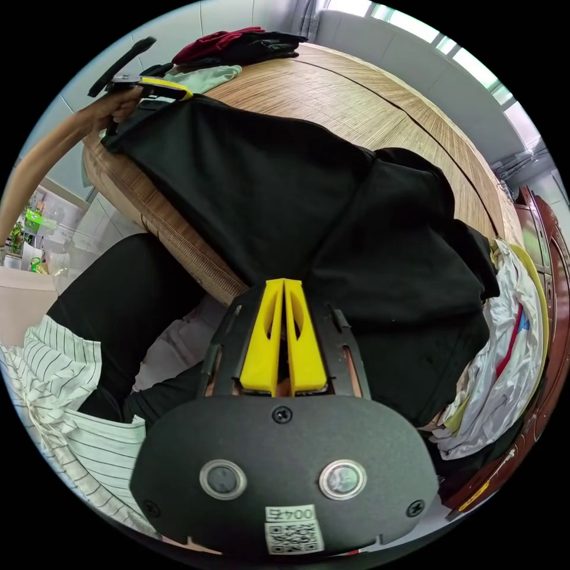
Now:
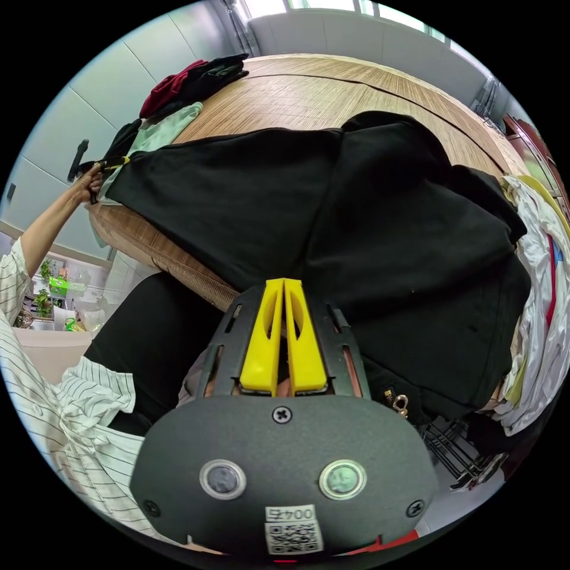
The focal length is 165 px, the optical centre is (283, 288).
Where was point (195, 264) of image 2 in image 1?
[193, 237]
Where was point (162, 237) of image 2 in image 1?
[161, 198]
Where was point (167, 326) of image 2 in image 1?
[143, 295]
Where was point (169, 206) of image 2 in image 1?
[179, 167]
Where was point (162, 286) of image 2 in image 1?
[145, 248]
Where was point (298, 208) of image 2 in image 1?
[315, 216]
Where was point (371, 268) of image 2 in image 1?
[365, 291]
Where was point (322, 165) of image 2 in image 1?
[347, 181]
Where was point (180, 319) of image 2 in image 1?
[158, 289]
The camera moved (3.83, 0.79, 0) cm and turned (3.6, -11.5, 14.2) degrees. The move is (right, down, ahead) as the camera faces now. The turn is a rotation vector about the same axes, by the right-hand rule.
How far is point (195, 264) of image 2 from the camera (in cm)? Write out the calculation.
In image 1: (193, 237)
Lens distortion: too large to triangulate
Depth by eye: about 22.2 cm
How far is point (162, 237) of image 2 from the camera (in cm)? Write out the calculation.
In image 1: (161, 198)
Lens distortion: too large to triangulate
Depth by eye: about 24.3 cm
